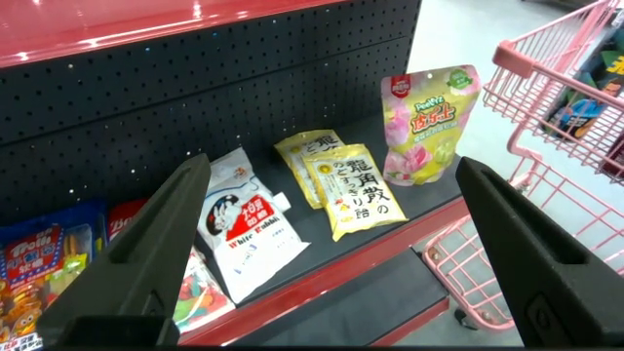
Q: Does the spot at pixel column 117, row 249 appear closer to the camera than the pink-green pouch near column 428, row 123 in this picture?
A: Yep
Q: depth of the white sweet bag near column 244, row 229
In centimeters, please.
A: 47.9cm
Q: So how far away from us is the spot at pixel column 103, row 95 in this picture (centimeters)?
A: 45.8cm
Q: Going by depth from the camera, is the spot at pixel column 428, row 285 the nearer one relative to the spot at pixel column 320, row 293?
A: Nope
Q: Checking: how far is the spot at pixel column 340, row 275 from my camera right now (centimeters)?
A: 50.7cm
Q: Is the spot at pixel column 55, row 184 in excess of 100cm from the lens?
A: Nope
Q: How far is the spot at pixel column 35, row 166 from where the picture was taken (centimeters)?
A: 47.2cm
